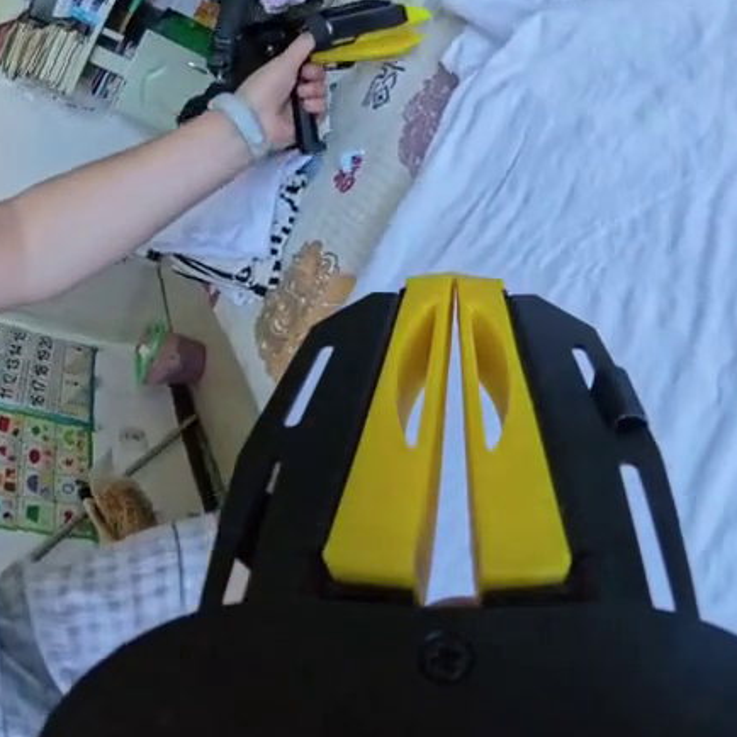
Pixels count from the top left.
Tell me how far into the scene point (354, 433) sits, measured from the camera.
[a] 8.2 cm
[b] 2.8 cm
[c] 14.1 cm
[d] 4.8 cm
[a]
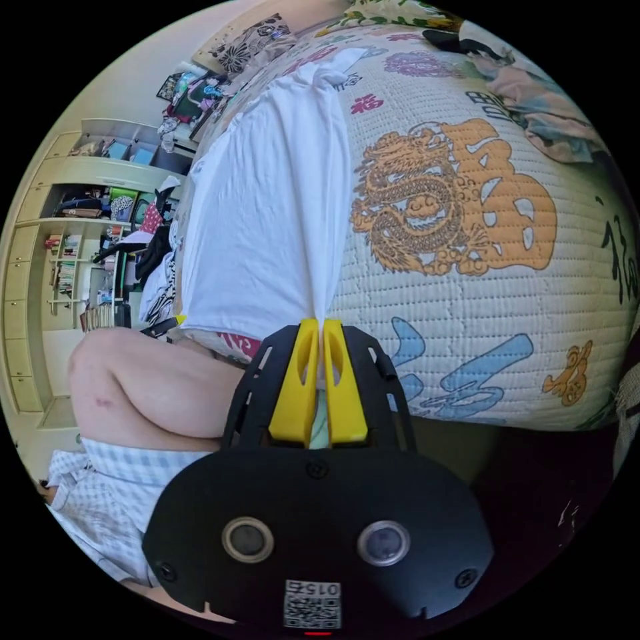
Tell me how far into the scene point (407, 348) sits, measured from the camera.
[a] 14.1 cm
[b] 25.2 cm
[a]
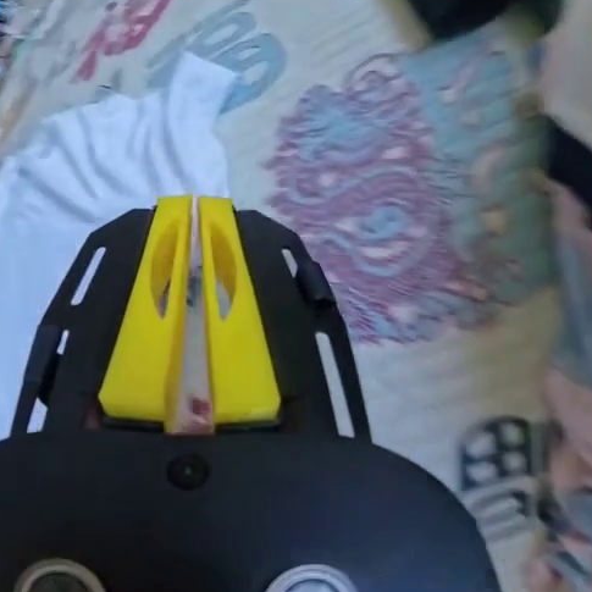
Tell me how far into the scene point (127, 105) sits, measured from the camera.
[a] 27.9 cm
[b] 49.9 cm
[a]
